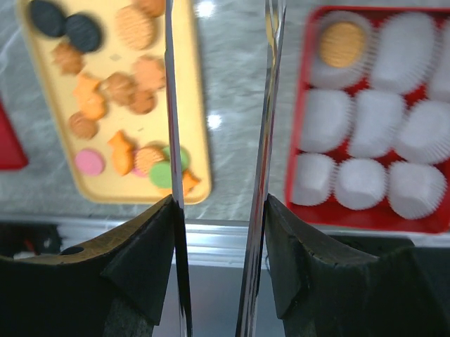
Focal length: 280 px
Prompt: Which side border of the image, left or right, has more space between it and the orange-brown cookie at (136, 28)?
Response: right

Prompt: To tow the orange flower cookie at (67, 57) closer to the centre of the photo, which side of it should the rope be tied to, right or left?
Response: right

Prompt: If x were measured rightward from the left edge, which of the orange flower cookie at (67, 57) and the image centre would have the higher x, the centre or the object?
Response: the centre

